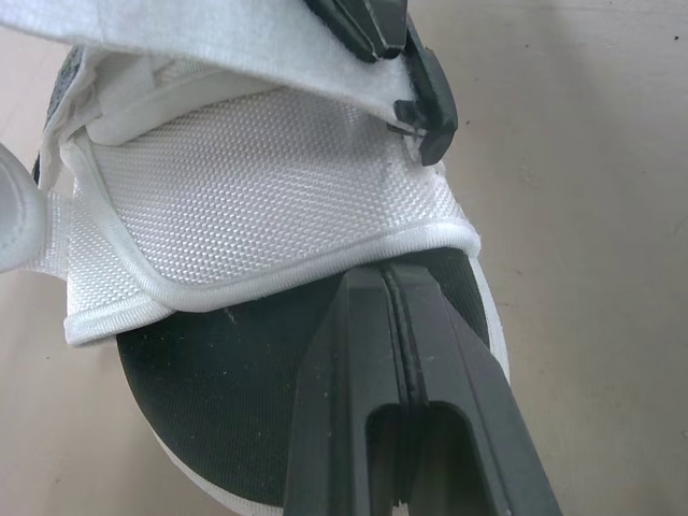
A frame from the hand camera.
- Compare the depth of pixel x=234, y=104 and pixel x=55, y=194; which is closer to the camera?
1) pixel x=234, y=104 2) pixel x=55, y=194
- 1)
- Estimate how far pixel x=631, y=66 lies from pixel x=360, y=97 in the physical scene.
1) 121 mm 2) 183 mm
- 1)
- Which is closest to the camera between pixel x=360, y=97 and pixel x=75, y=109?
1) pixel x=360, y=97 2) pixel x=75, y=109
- 1)
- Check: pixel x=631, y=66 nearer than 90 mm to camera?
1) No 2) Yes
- 1)
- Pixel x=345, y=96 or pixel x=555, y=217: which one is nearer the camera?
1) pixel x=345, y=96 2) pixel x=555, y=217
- 1)
